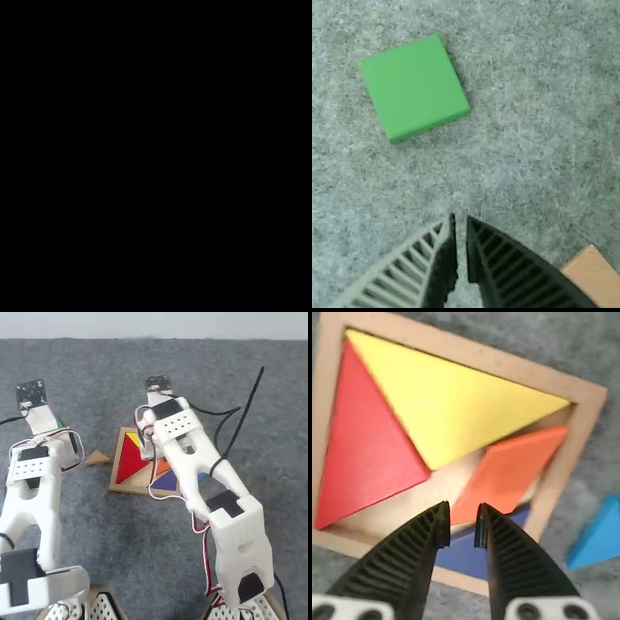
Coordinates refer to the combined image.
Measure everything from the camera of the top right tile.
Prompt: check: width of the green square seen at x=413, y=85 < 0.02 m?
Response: No.

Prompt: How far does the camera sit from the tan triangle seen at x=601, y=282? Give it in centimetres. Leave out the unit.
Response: 16.7

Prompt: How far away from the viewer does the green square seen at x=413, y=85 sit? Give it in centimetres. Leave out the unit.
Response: 17.2

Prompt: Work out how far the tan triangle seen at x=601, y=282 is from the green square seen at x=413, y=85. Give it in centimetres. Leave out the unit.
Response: 10.8

